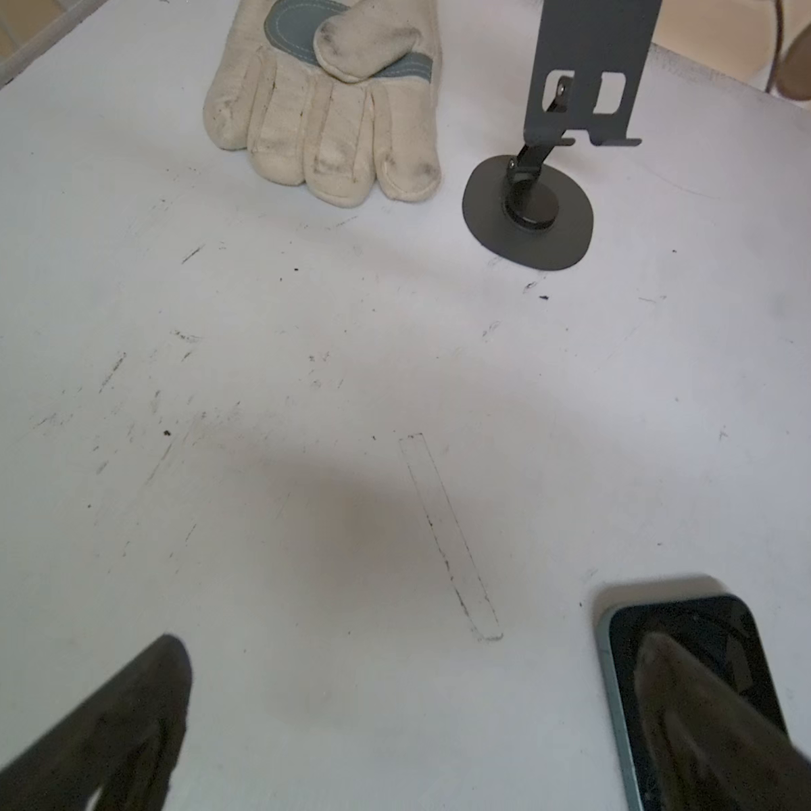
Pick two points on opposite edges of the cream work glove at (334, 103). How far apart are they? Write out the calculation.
True size ≈ 13.4 cm
Opposite edges: (205, 103), (434, 103)
Apparent size = 434 - 205 = 229 px
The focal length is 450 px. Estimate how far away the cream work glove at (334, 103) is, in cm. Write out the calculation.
Depth = focal length · true size / apparent size = 450 · 13.4 / 229 = 26.3 cm
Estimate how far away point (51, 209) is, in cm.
23.0
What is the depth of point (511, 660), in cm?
18.5
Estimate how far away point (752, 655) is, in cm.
19.7
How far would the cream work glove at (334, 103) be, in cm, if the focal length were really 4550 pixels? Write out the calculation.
Depth = focal length · true size / apparent size = 4550 · 13.4 / 229 = 266.2 cm
